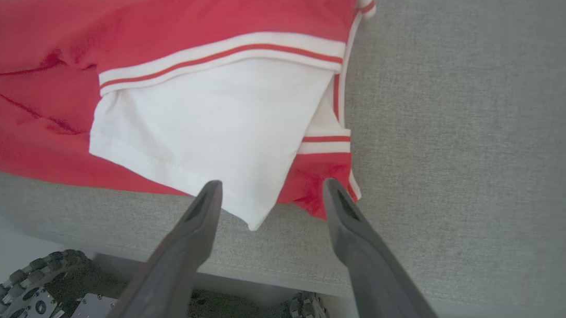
Along the viewing direction, how far away is the point at [396, 91]? Tell me briefly. The point at [396, 91] sits 18.2 centimeters from the camera.
Depth reading at the point at [245, 50]? Use a full sentence. Relative to the camera, the point at [245, 50] sits at a depth of 16.1 centimeters.
What's the difference between how far the point at [60, 122] is and how far the point at [220, 155] is from the camera? Use a full sentence. Along the optical axis, the point at [60, 122] is offset behind the point at [220, 155] by 3.8 centimeters.
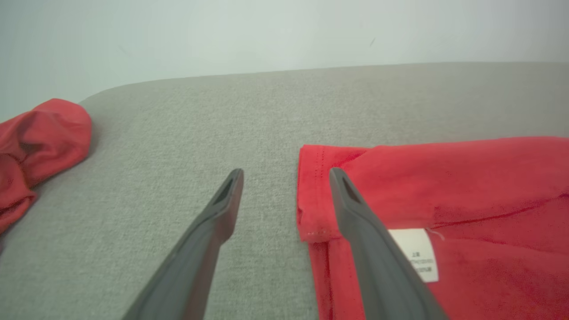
Along the viewing direction, how far away is the point at [298, 57]? Tell me briefly. The point at [298, 57] sits 50.4 centimeters from the camera.
Depth reading at the point at [493, 56]? Use a full sentence. Relative to the camera, the point at [493, 56] sits at a depth of 52.0 centimeters.
What's the difference between how far the point at [147, 123] is and how far the point at [339, 161] is from the camera? Use a full sentence. Along the optical axis, the point at [147, 123] is offset behind the point at [339, 161] by 7.7 centimeters.
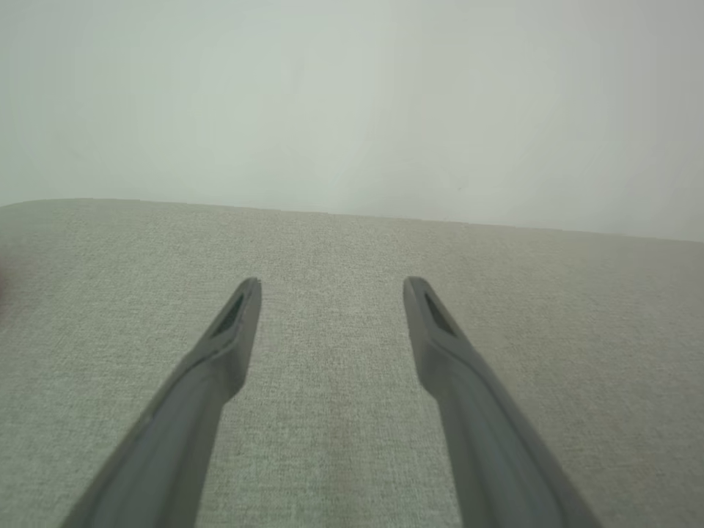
Along the viewing direction, how far away is the point at [353, 247]? Tell me briefly. The point at [353, 247] sits 31.5 centimeters from the camera.
Depth reading at the point at [488, 94]? Use a full sentence. Relative to the camera, the point at [488, 94] sits at a depth of 49.9 centimeters.
What's the difference between how far the point at [255, 224] is and how far the point at [468, 385] is from the camera? Use a full sentence. Along the optical axis, the point at [255, 224] is offset behind the point at [468, 385] by 27.2 centimeters.
